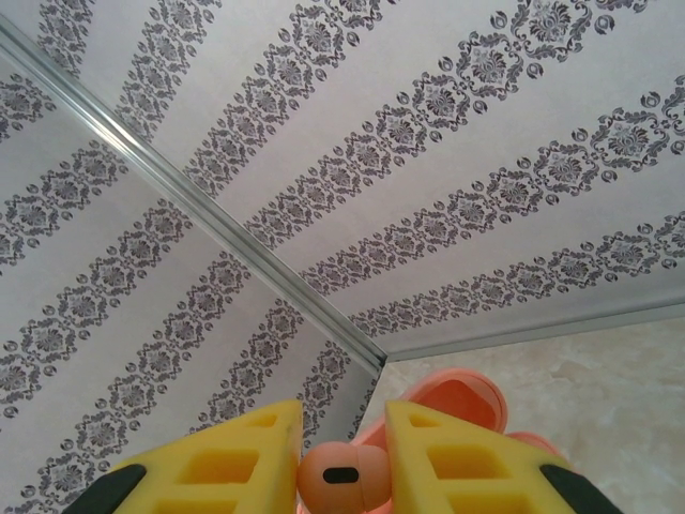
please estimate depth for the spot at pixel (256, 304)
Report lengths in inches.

The spot at pixel (256, 304) sits about 30.3 in away.

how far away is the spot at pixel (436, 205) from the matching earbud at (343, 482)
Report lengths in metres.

That's roughly 0.487 m.

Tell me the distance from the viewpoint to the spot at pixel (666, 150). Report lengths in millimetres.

Its depth is about 381 mm.

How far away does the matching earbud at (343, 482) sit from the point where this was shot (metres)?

Close to 0.084 m.

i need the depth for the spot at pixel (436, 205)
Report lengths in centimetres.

I'd say 54.1 cm.

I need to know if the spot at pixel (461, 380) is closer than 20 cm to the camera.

yes

